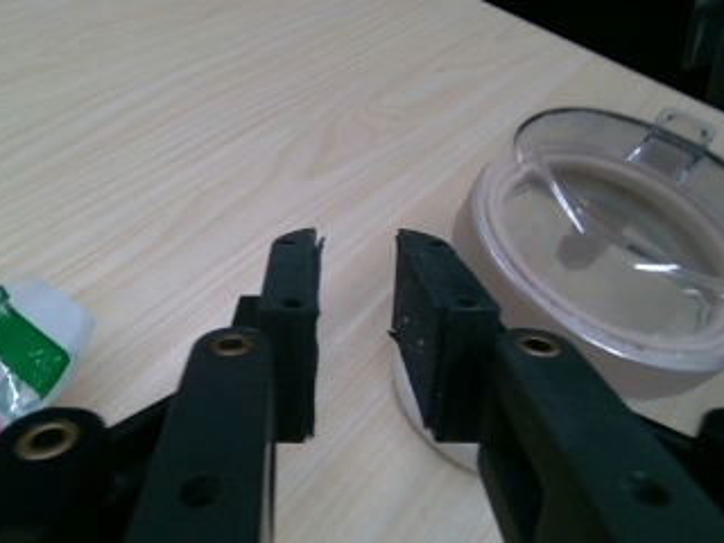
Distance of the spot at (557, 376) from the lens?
7 centimeters
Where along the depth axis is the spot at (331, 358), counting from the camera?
20 centimeters
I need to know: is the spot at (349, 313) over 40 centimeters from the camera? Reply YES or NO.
NO
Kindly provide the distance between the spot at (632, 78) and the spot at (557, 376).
43 centimeters
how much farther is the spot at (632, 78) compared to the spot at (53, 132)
16 centimeters
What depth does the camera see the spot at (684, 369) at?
13 centimeters
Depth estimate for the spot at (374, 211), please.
26 centimeters
